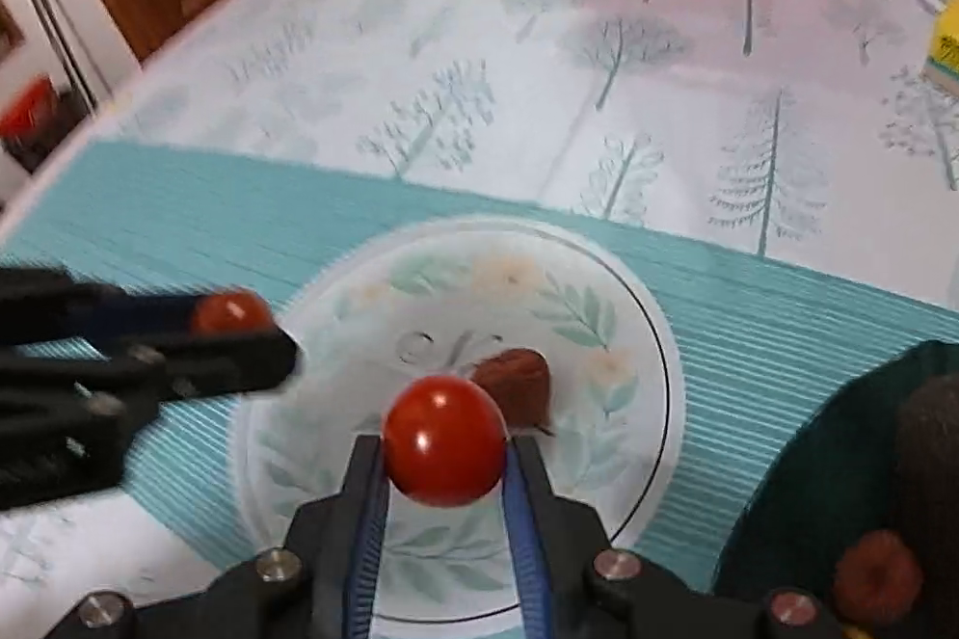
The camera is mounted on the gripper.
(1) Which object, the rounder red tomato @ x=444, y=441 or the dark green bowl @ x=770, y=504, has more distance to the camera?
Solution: The dark green bowl.
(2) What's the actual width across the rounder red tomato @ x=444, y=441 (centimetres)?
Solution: ~2.5 cm.
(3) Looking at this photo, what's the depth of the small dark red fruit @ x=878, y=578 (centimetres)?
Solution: ~13.1 cm.
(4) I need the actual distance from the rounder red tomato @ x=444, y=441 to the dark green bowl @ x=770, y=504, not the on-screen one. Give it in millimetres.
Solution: ~124 mm.
